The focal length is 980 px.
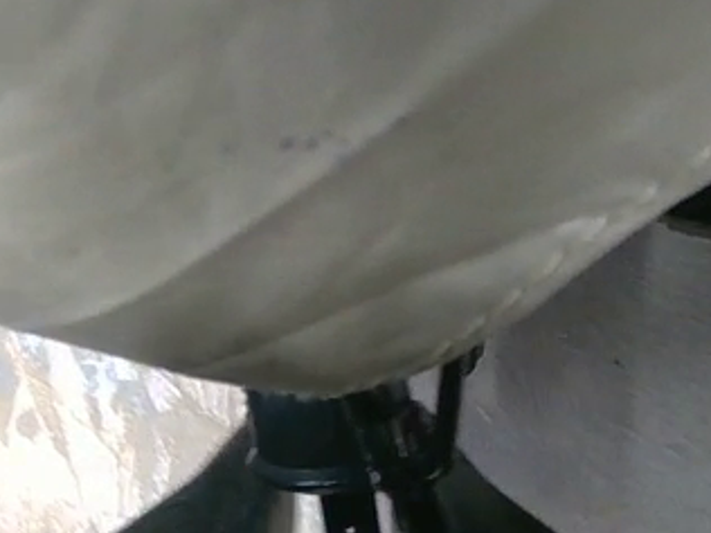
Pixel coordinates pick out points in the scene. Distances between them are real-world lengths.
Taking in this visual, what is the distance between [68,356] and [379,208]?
112 mm

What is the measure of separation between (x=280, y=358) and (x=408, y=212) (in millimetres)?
22

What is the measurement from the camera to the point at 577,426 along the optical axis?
0.148 m

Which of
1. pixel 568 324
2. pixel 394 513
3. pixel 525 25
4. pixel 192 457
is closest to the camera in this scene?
pixel 525 25

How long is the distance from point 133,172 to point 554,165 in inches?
1.57

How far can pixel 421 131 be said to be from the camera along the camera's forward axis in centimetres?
9.0

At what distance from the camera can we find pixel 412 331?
0.102 m

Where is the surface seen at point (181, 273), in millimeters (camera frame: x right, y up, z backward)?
(-17, -1, -97)

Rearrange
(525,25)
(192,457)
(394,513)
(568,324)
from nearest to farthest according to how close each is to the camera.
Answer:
1. (525,25)
2. (394,513)
3. (568,324)
4. (192,457)

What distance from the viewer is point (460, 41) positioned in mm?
87

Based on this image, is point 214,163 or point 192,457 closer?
point 214,163

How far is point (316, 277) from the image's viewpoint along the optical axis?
0.317ft

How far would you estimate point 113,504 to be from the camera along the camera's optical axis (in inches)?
7.59

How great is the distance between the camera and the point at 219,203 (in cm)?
9.3

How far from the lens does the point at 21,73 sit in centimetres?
8.9

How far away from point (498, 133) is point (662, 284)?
5.7 cm

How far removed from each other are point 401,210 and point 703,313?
62 mm

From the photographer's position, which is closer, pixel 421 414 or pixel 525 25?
pixel 525 25

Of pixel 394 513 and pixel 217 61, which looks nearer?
pixel 217 61

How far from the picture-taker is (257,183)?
0.300ft

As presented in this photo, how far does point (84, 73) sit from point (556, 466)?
9.7 centimetres

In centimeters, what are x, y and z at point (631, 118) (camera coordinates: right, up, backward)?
(2.6, 1.4, -9.2)

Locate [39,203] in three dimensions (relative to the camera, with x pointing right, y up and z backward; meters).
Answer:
(-0.031, 0.006, -0.095)
